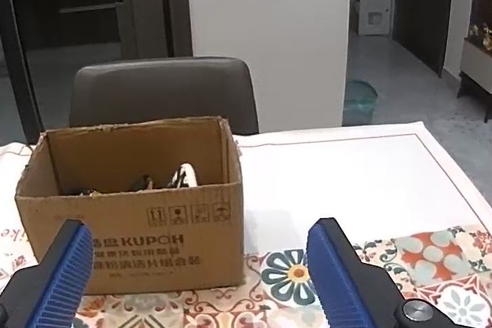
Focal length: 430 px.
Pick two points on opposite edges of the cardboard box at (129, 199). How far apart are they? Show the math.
Real size ~ 20.3 cm
Opposite edges: (123, 124), (137, 292)
Size in pixels = sqrt((137 - 123)**2 + (292 - 124)**2) = 169 px
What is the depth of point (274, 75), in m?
1.604
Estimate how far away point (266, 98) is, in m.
1.650
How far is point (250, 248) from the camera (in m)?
0.523
